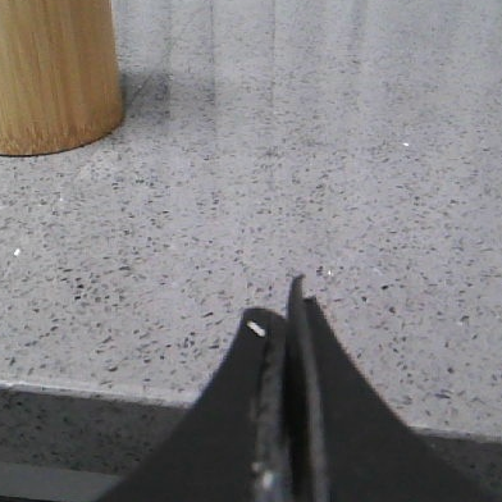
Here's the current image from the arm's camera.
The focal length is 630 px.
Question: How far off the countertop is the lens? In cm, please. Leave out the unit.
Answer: 14.7

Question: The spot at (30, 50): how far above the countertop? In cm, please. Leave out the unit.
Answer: 5.1

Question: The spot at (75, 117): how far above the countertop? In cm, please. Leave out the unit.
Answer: 1.6

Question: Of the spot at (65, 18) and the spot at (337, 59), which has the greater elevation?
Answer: spot at (65, 18)

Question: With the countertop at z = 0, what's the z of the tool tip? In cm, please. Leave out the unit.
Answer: 5.9

